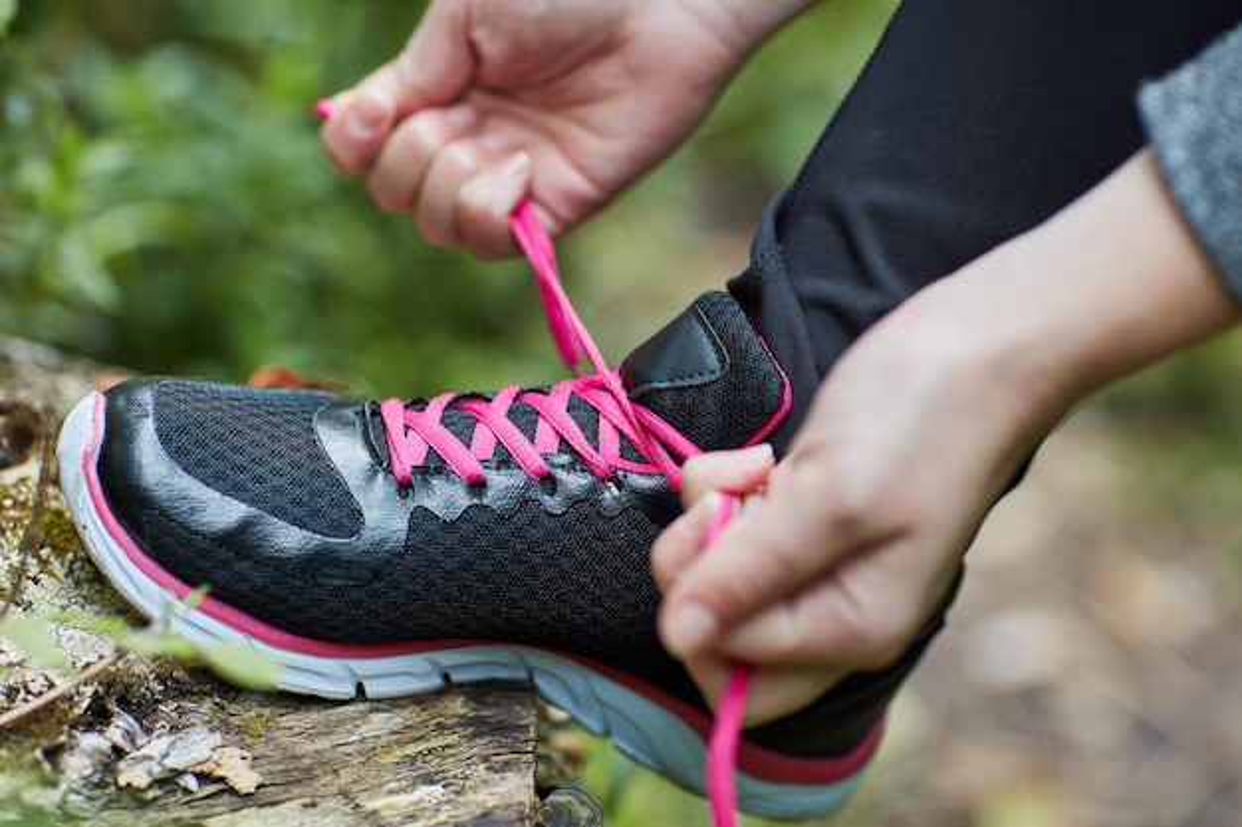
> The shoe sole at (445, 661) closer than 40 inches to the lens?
yes
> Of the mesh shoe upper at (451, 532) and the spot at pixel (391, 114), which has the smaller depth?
the mesh shoe upper at (451, 532)
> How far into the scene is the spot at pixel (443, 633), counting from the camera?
about 23.8 inches
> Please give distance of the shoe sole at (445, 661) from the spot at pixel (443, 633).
about 0.5 inches
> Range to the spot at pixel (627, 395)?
about 24.3 inches
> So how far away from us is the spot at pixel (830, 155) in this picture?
about 24.1 inches
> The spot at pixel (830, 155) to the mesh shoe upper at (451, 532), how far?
about 6.4 inches
